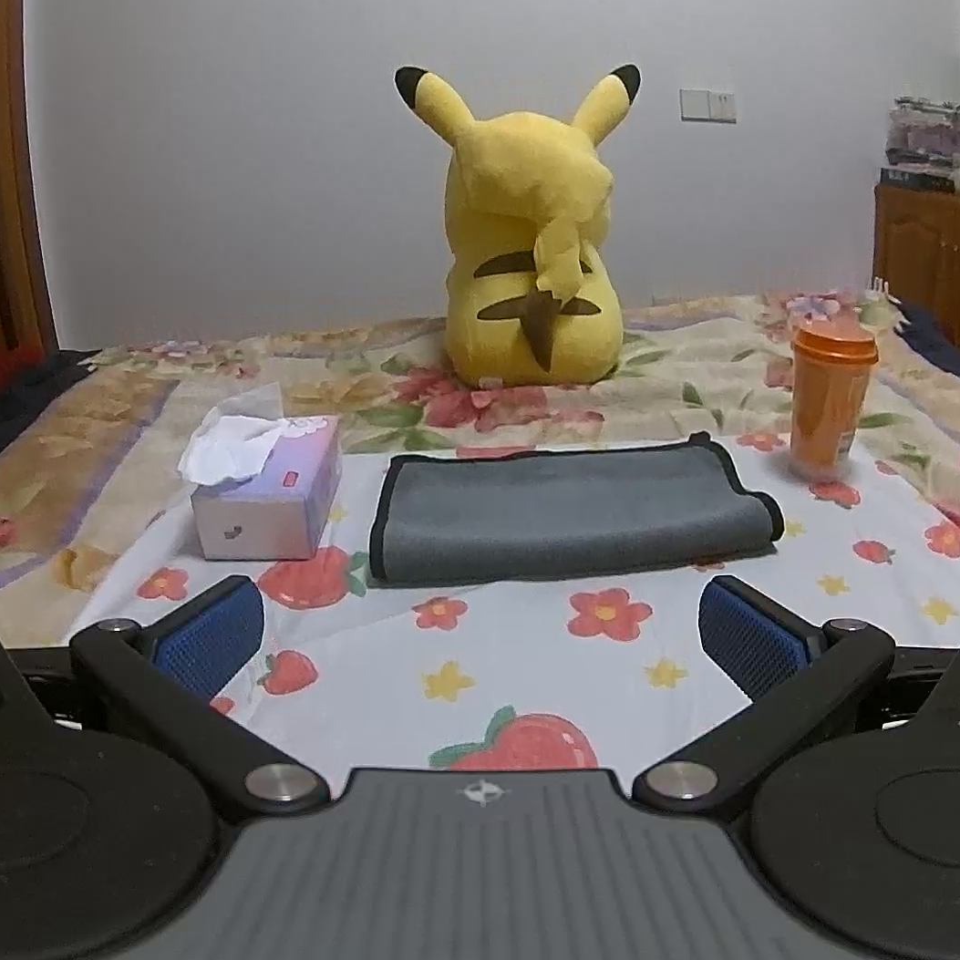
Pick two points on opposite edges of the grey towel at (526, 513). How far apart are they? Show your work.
Real size ≈ 29.5 cm
Endpoints: (374, 524), (768, 496)
Size in the image = √((768 - 374)² + (524 - 496)²) = 395 px
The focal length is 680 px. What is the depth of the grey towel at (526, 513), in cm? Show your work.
Distance from the camera = focal length · real size / size in the image = 680 · 29.5 / 395 = 50.8 cm
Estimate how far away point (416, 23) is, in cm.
155.5
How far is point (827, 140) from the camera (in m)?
1.726
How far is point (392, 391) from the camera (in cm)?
88.4
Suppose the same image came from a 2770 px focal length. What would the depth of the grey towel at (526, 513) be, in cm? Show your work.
Distance from the camera = focal length · real size / size in the image = 2770 · 29.5 / 395 = 206.9 cm
